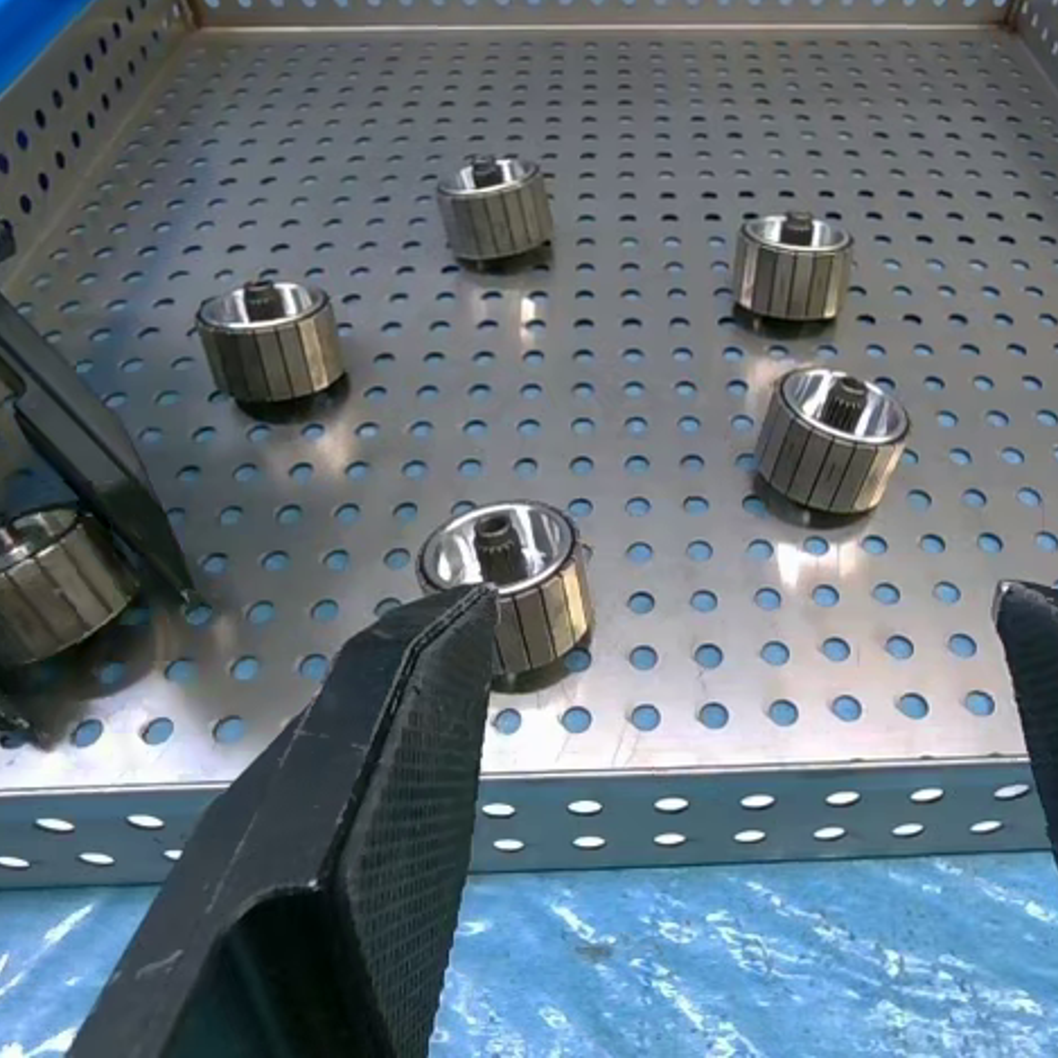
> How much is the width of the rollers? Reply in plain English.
It measures about 1.4 in.
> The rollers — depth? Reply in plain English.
The rollers sits about 8.3 in away.
